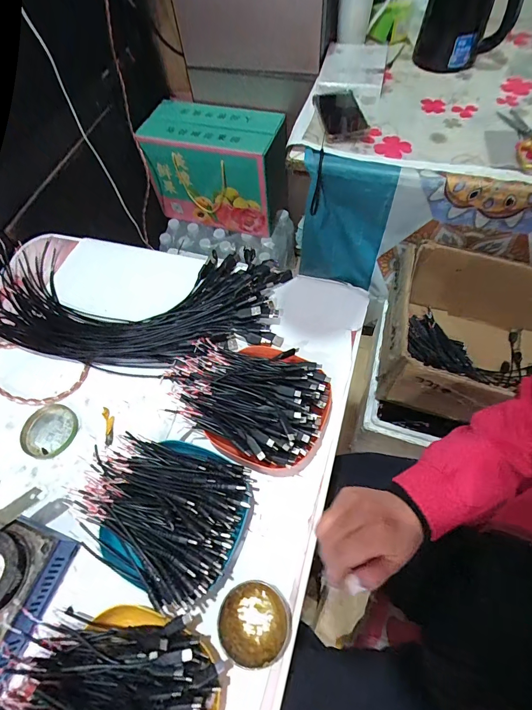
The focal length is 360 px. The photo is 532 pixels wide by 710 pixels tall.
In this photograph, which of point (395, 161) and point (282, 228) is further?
point (282, 228)

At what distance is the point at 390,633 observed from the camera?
0.49 m

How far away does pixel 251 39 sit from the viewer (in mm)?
704

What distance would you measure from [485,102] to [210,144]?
559 mm

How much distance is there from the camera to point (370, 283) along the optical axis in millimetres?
870

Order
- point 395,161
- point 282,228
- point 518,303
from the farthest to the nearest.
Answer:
point 282,228 > point 518,303 > point 395,161

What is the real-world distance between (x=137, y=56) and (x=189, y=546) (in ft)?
3.07

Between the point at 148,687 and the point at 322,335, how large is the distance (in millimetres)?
397

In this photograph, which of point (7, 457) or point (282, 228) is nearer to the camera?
point (7, 457)

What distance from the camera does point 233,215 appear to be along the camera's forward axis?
3.083ft

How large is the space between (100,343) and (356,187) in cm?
51.2

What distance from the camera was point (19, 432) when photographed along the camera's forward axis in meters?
0.45

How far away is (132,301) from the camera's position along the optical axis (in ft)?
3.17

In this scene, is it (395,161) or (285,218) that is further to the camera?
(285,218)

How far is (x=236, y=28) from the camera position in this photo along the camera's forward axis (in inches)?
27.65

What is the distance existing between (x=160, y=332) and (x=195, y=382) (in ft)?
0.40

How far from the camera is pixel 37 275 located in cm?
57.5

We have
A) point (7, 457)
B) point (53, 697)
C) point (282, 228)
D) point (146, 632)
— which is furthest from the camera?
point (282, 228)

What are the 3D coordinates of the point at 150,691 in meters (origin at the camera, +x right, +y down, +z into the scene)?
(-0.093, 0.270, 0.288)

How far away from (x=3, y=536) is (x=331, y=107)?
0.88 metres

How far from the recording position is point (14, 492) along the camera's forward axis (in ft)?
1.38

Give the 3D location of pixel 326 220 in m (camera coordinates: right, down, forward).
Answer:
(0.124, -0.277, 0.737)

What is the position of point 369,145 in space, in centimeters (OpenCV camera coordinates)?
(18.6, -37.5, 64.4)
